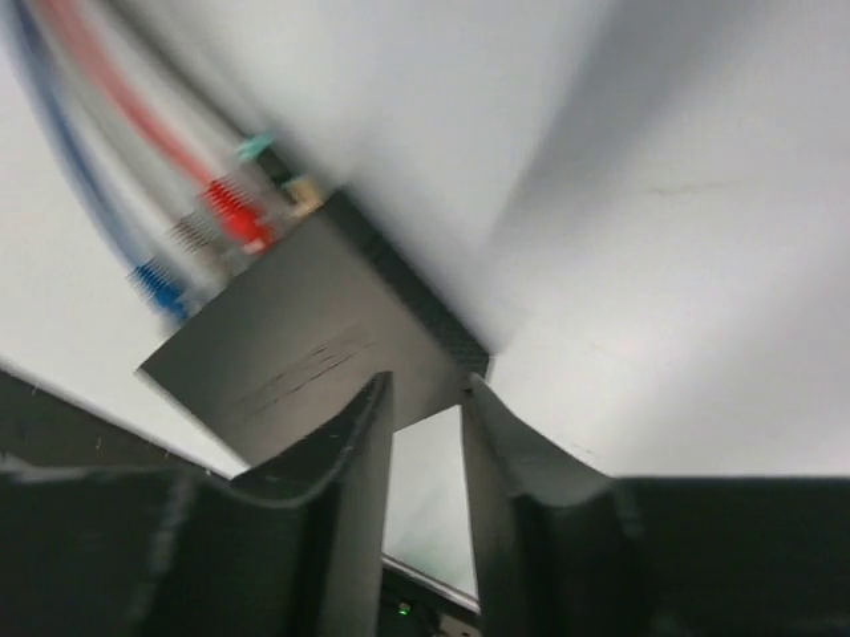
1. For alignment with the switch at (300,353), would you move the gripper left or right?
Left, judging by the image.
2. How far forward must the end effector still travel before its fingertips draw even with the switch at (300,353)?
6 cm ahead.
